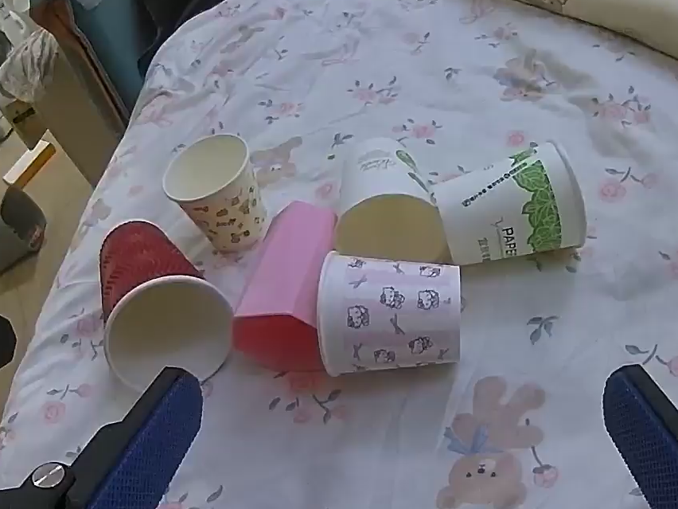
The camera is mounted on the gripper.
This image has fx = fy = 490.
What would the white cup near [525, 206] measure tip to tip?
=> Around 8.3 centimetres long.
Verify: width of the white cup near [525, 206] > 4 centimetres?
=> yes
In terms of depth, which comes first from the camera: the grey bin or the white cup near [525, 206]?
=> The white cup is nearer.
